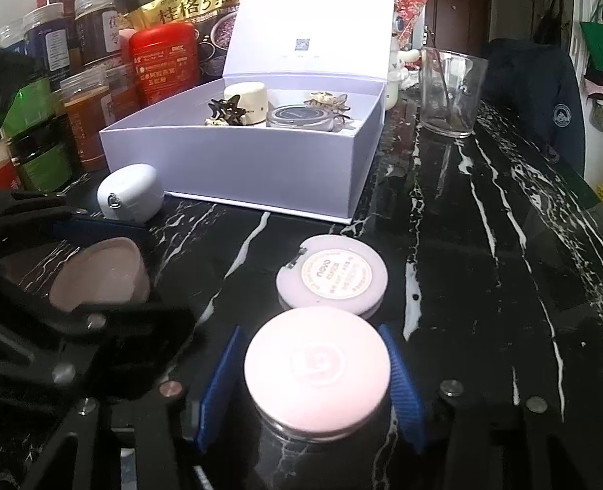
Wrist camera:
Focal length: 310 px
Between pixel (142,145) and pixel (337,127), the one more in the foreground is pixel (142,145).
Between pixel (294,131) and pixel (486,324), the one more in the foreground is pixel (486,324).
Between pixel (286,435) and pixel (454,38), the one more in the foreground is pixel (286,435).
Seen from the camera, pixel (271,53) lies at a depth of 13.6 inches.
